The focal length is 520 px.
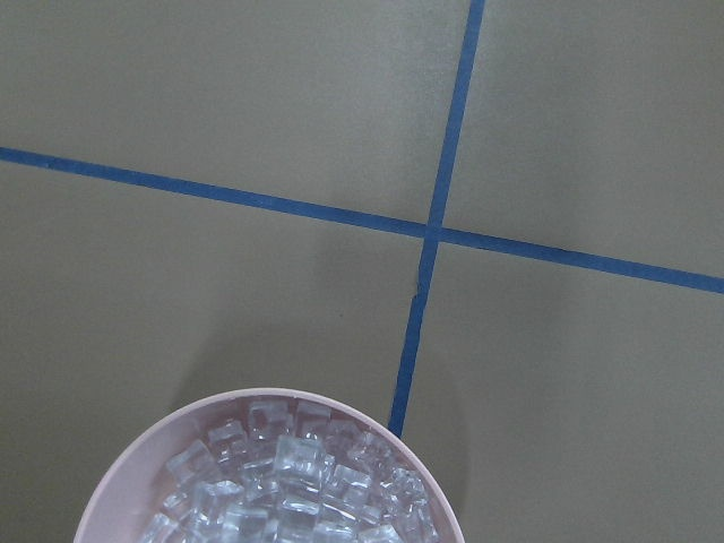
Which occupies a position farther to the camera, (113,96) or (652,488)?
(113,96)

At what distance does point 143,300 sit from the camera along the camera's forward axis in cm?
37.2

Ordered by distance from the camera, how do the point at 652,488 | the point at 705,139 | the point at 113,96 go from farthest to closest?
1. the point at 113,96
2. the point at 705,139
3. the point at 652,488

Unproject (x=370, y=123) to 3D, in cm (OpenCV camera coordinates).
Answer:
(0.5, -10.5, 37.6)

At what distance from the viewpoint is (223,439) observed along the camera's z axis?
31.4cm

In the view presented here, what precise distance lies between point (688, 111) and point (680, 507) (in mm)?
265

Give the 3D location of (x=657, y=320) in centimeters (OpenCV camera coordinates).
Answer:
(19.6, 3.4, 34.8)

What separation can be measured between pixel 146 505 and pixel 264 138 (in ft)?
0.823

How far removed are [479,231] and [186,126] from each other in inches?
8.90

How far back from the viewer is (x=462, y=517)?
34.2cm

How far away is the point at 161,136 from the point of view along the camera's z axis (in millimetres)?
385

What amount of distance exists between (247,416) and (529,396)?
18.4cm

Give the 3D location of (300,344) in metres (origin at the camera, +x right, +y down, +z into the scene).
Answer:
(-0.043, 0.052, 0.361)

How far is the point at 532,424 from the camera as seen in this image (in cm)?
34.6

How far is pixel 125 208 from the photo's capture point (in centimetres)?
38.1

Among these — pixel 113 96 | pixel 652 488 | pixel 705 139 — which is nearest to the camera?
pixel 652 488

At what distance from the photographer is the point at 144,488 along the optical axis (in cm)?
29.9

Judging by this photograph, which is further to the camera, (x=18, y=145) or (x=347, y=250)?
(x=18, y=145)

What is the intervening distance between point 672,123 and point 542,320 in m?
0.165

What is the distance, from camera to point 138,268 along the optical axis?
0.375m

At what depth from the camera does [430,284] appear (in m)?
0.360

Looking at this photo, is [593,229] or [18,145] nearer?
[593,229]

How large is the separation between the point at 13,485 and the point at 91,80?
298 mm
